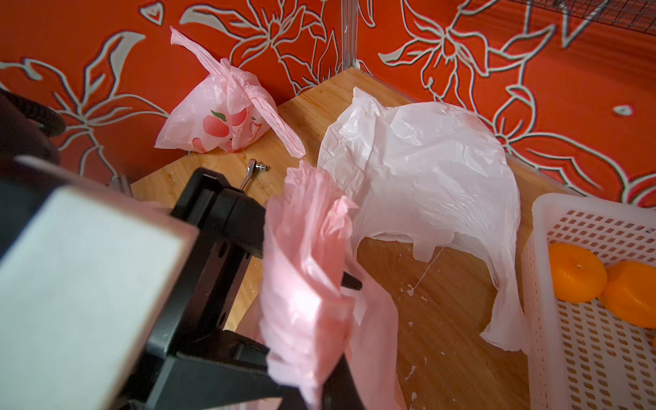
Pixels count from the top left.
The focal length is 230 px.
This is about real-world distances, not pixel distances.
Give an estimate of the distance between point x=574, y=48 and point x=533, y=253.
32.6 cm
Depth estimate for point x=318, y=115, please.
63.6 cm
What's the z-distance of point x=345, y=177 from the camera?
46.8 cm
